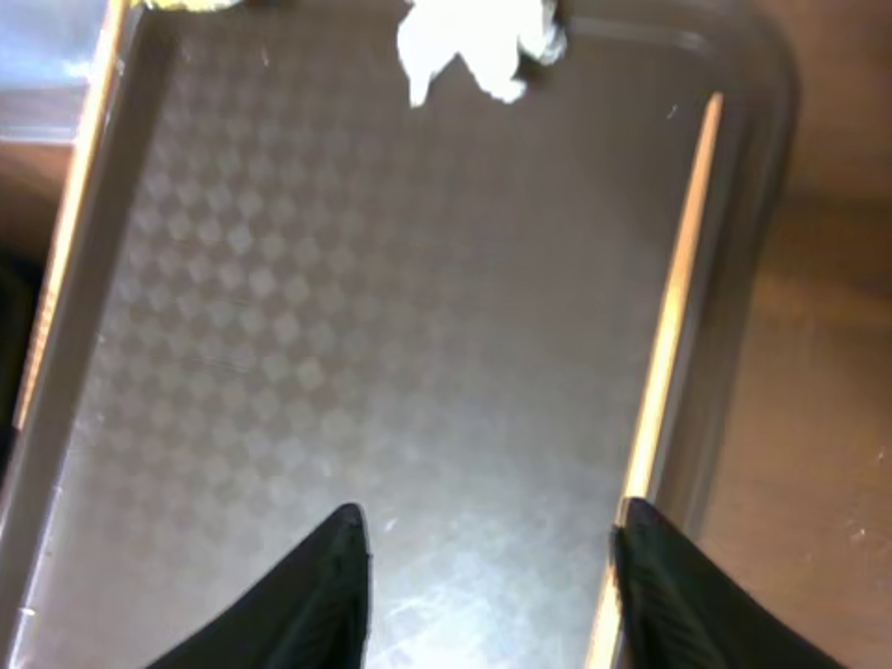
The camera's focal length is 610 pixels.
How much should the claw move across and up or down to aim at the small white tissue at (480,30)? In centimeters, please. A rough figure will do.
0 cm left, then 8 cm up

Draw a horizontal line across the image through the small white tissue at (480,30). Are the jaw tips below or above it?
Below

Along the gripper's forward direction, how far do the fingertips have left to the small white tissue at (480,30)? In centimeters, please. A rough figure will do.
Approximately 21 cm

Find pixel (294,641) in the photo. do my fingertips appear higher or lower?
Higher

